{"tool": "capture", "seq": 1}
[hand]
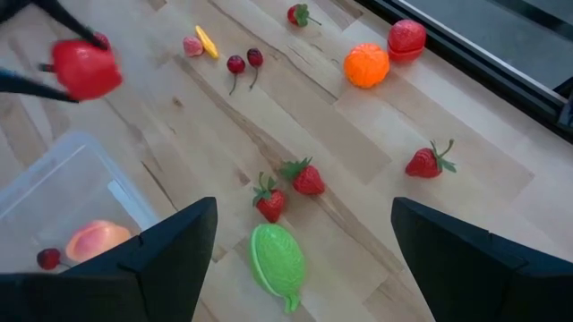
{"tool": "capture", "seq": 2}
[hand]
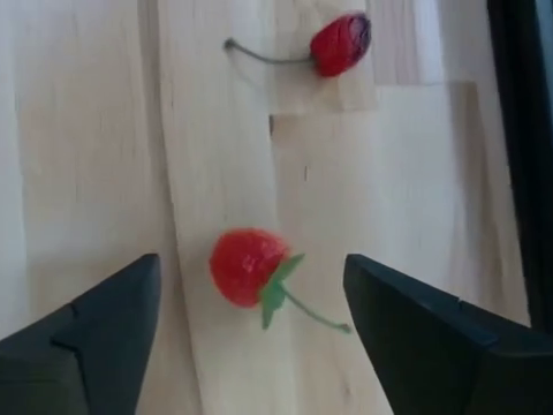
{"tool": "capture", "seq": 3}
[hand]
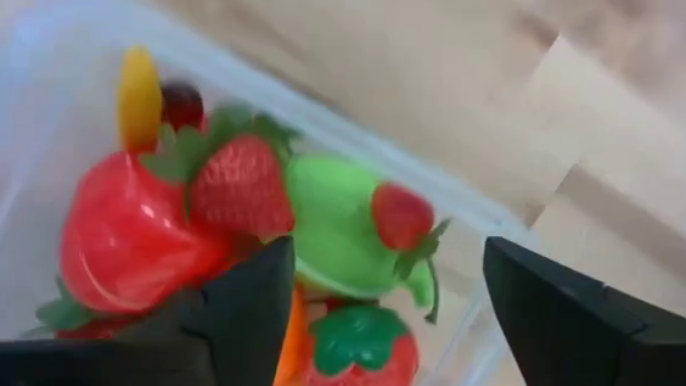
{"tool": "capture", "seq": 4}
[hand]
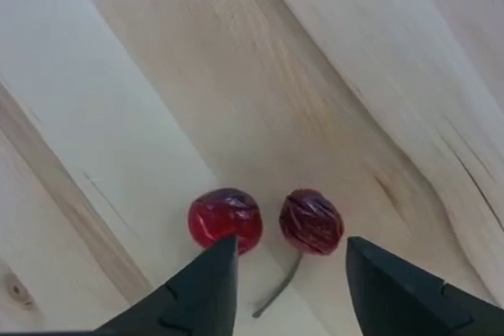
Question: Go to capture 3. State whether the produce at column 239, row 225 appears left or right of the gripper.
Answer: Left!

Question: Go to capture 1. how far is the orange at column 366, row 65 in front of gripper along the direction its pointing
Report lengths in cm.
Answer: Roughly 25.1 cm ahead of the tips.

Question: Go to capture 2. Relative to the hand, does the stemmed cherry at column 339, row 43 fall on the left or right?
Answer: For the stemmed cherry at column 339, row 43, it's right.

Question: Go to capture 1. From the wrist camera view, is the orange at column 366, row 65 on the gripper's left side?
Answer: no

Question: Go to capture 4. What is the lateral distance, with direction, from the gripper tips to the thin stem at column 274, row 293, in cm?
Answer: Something like 0.8 cm to the left.

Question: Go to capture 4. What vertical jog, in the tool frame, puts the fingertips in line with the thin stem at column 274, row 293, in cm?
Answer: Go 2.5 cm down.

